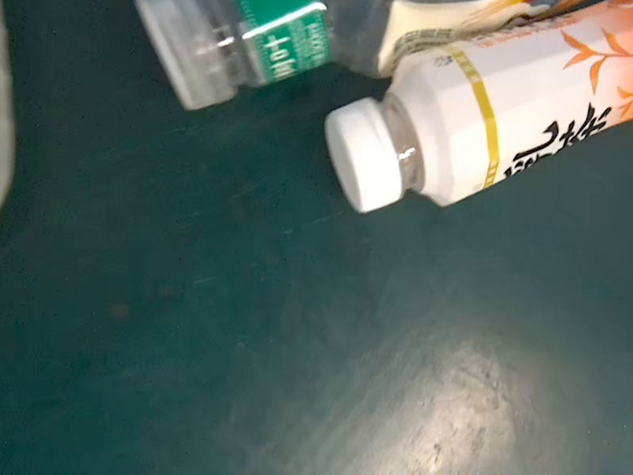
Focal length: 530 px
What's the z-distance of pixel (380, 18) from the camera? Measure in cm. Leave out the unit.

20.5

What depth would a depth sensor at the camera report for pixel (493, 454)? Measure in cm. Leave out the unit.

25.7

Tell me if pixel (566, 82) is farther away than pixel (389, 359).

No

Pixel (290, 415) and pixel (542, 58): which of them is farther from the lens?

pixel (290, 415)

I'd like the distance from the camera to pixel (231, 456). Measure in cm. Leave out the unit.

24.7

